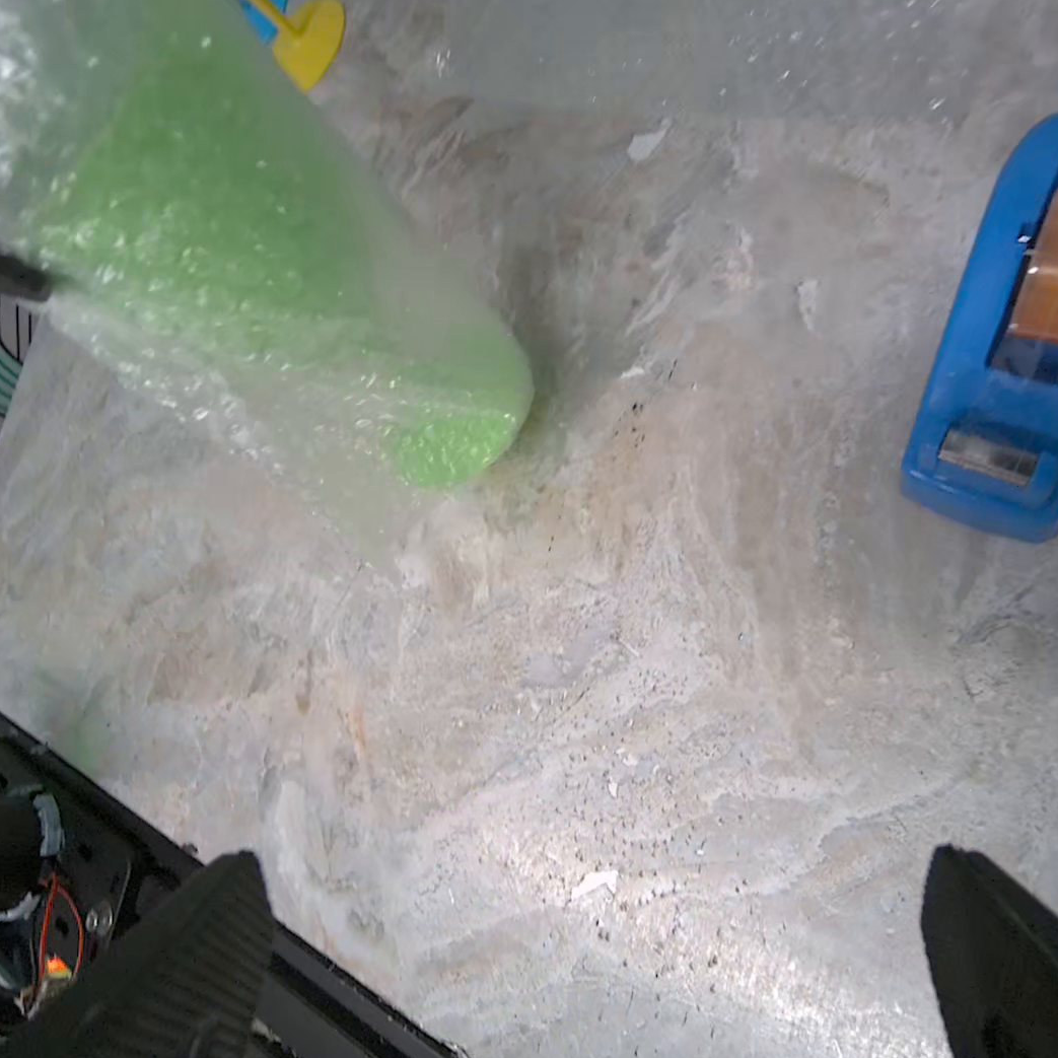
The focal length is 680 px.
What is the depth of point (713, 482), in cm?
29.0
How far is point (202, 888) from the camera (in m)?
0.087
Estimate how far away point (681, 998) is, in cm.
25.5
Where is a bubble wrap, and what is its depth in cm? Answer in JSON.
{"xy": [256, 292], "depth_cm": 18.7}
